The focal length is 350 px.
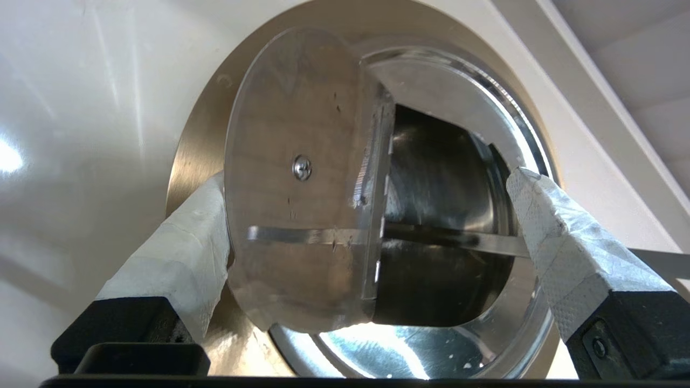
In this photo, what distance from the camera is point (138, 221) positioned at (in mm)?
160

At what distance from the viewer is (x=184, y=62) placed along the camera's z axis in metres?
0.175

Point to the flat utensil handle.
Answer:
(458, 240)

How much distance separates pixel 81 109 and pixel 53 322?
0.091m

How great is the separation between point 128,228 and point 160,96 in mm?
65

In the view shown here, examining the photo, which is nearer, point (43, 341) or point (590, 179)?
point (43, 341)

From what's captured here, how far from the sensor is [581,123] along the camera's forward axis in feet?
1.100

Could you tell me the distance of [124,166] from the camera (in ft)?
0.520

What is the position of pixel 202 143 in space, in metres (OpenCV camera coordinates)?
(-0.067, -0.026, 0.165)

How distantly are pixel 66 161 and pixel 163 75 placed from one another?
58mm

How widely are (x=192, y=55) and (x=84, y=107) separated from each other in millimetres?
55

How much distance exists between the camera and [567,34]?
294mm

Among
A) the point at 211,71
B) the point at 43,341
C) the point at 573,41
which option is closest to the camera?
the point at 43,341

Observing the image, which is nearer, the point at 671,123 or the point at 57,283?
the point at 57,283

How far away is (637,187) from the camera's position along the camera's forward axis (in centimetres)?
36.1

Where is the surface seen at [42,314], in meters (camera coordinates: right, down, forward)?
(-0.123, 0.047, 0.141)

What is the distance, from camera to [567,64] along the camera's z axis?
0.305 meters

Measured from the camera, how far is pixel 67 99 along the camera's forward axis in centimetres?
15.1
